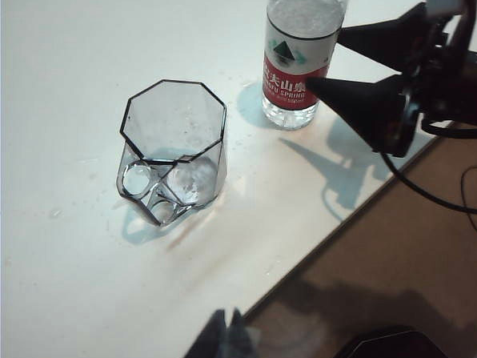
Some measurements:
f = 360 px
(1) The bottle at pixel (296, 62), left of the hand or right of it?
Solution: right
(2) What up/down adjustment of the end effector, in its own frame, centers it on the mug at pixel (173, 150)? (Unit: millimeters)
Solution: down by 79 mm
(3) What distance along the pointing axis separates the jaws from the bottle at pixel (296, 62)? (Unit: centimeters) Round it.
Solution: 27 cm
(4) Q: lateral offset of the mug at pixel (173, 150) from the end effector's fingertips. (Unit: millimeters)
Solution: left by 87 mm
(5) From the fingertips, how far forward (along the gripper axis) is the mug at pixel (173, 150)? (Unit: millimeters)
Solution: 280 mm
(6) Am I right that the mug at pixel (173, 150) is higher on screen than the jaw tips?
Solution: yes
